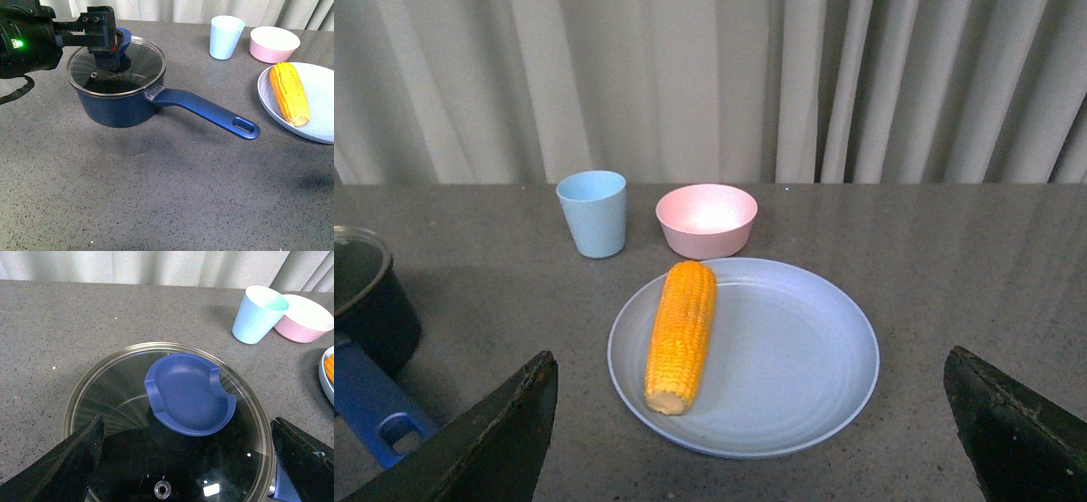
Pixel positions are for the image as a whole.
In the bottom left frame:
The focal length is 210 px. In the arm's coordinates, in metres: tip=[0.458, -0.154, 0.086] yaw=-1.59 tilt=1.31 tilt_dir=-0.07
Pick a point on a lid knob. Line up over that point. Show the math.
Lid knob: at (189, 394)
Spot straight below the gripper: (178, 436)
Gap right in the picture ≈ 0.009 m
Gap up in the picture ≈ 0.033 m
Picture right, in the arm's axes = (cos(yaw), sin(yaw)) = (cos(-1.59), sin(-1.59)) = (-0.019, -1.000)
Picture up, in the arm's axes = (-sin(yaw), cos(yaw)) = (1.000, -0.019)
Move = gap right × picture right + gap up × picture up = 0.009 × (-0.019, -1.000) + 0.033 × (1.000, -0.019) = (0.033, -0.010) m
New position = tip + move = (0.458, -0.154) + (0.033, -0.010) = (0.491, -0.164) m
Length of the move = √(0.033² + (-0.010)²) = 0.034 m
Lined up before moving (within 0.02 m)? 0.034 ≥ 0.02, so no
